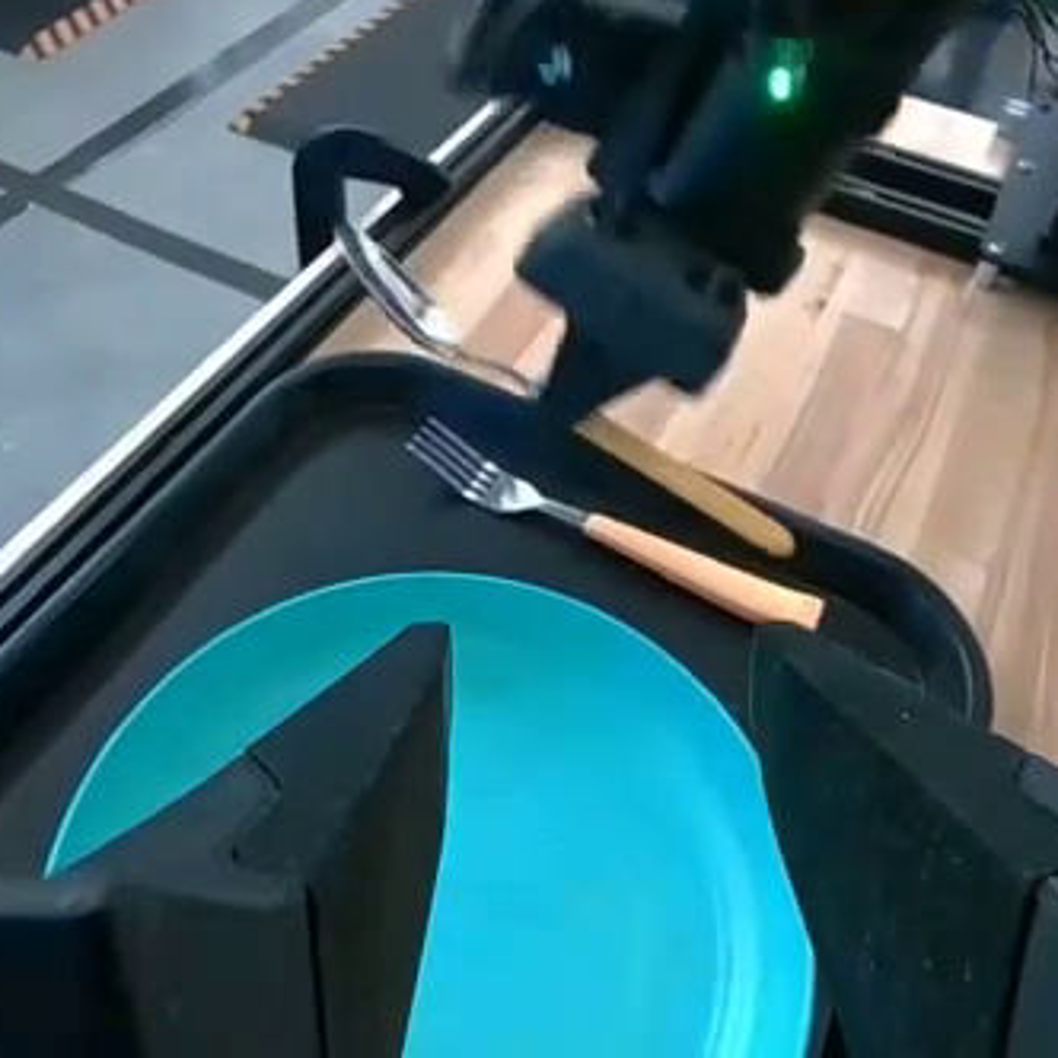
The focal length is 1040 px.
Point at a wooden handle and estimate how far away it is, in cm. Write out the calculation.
Position in the image: (728, 584)
Edge pixels: (587, 534), (816, 622)
Apparent span = sqrt((816 - 587)^2 + (622 - 534)^2) = 245 px
Actual span: about 10.8 cm
Distance = focal length * actual span / apparent span = 1040 * 10.8 / 245 = 45.8 cm
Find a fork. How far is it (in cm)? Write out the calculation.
Position in the image: (489, 485)
Edge pixels: (408, 440), (815, 630)
Apparent span = sqrt((815 - 408)^2 + (630 - 440)^2) = 449 px
Actual span: about 21.2 cm
Distance = focal length * actual span / apparent span = 1040 * 21.2 / 449 = 49.1 cm
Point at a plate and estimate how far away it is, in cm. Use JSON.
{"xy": [616, 925], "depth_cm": 36.6}
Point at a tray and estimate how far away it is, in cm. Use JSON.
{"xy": [304, 505], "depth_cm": 48.3}
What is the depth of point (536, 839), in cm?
38.4
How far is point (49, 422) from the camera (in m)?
1.630
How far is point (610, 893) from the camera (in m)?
0.373
